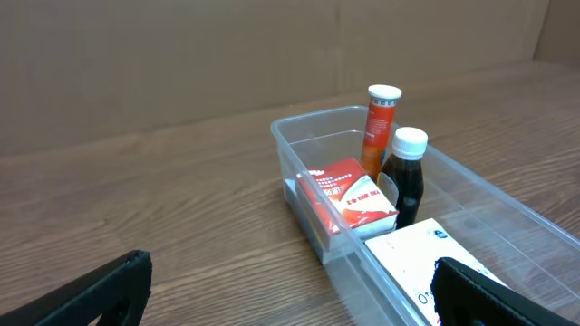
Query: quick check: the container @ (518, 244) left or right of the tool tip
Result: right
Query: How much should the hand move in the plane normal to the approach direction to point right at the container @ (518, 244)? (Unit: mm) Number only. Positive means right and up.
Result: 181, -87
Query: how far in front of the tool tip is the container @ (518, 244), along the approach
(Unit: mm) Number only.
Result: 110
